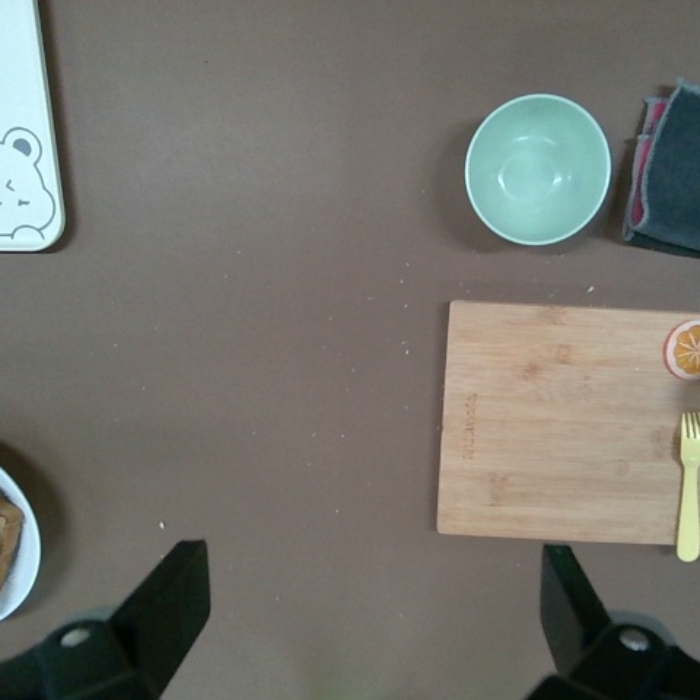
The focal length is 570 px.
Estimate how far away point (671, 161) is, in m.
0.485
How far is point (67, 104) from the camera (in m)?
0.510
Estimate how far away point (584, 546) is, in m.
0.581
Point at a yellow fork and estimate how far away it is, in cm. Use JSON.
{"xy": [694, 445], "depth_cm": 53.5}
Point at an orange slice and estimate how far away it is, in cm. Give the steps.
Pixel: (694, 350)
Edge pixels: (695, 320), (695, 378)
Apparent size = 378 − 320 = 58 px
Real size ≈ 5.5 cm
Depth = focal length × real size / apparent size = 570 × 5.5 / 58 = 54.1 cm
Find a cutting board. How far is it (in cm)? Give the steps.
Pixel: (565, 404)
Edge pixels: (612, 541), (622, 310)
Apparent size = √((622 − 612)² + (541 − 310)²) = 231 px
Real size ≈ 23.5 cm
Depth = focal length × real size / apparent size = 570 × 23.5 / 231 = 58.0 cm
